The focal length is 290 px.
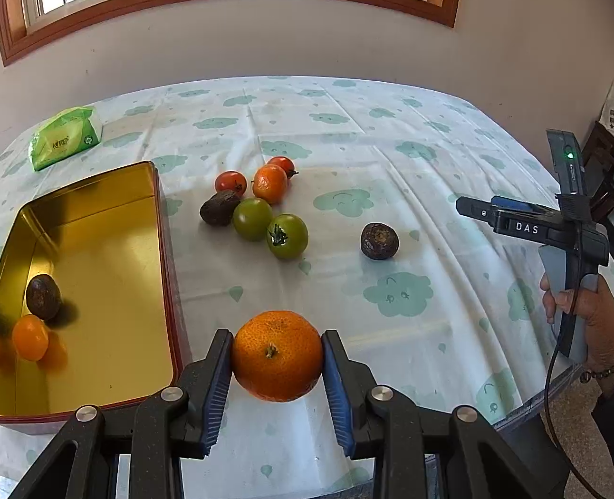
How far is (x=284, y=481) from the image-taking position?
140 mm

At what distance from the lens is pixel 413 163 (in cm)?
39.7

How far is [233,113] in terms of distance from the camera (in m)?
0.451

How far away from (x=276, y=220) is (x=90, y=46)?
2.981ft

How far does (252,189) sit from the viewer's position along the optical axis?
294 millimetres

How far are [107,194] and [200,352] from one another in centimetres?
20.7

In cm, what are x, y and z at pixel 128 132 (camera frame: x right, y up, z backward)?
(-29.6, 20.4, -40.1)

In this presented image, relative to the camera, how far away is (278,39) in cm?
71.2

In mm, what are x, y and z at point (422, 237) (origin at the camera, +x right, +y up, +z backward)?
(123, 14, -295)

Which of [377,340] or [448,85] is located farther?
[448,85]

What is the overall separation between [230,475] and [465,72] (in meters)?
1.303

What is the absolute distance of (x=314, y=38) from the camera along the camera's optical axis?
72.9 centimetres

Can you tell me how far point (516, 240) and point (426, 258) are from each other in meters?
0.166

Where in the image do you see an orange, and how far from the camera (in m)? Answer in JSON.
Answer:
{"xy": [277, 357], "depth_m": 0.094}

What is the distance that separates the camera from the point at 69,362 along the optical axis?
16.3 centimetres

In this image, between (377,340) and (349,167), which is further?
(349,167)

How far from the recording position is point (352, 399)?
71 millimetres

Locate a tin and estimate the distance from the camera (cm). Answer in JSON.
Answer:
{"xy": [166, 245], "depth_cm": 20.1}

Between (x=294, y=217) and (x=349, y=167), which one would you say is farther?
(x=349, y=167)
